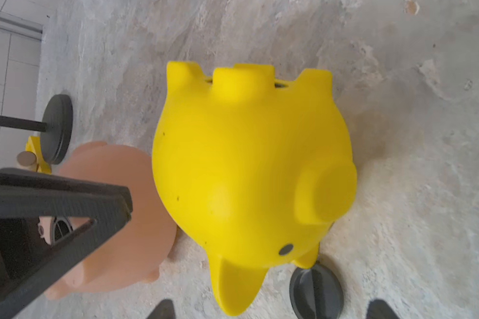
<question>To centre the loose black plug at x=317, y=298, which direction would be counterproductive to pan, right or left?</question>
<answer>left</answer>
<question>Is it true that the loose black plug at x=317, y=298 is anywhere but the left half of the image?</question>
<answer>yes</answer>
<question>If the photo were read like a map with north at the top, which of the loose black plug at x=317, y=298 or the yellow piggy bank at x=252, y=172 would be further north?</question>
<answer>the yellow piggy bank</answer>
